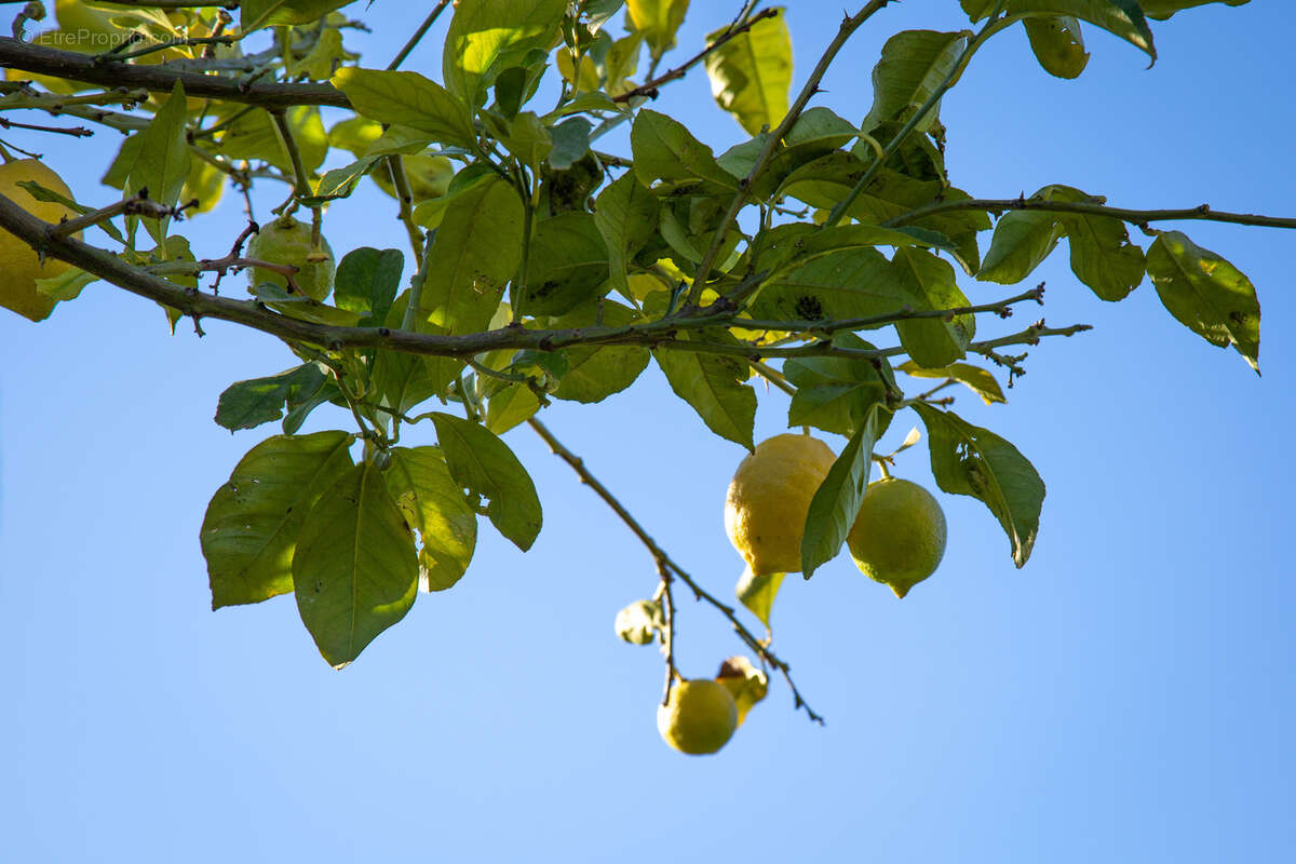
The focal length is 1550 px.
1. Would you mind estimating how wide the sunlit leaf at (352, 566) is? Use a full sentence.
Measured across, the sunlit leaf at (352, 566) comes to 6.4 cm.
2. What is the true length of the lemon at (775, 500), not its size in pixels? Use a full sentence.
The actual length of the lemon at (775, 500) is close to 8.4 cm.
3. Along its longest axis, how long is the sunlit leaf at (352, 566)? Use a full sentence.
At its longest, the sunlit leaf at (352, 566) measures roughly 10.5 cm.
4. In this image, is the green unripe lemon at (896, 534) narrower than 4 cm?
No
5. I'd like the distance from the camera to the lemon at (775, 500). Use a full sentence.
In this image, the depth of the lemon at (775, 500) is roughly 89.8 cm.
